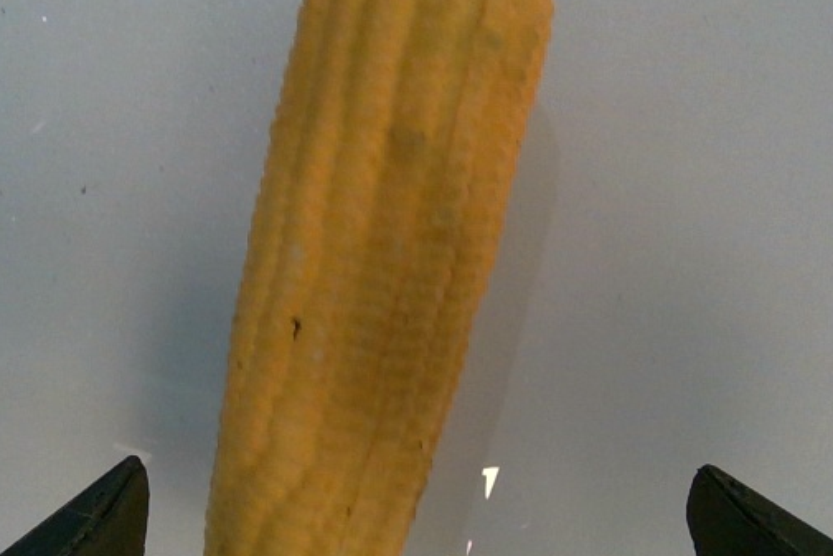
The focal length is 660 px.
For the jaws to point directly at the corn at 419,48, the camera frame direction is up.
The fingertips would draw even with the corn at 419,48 after a forward move of 4 centimeters.
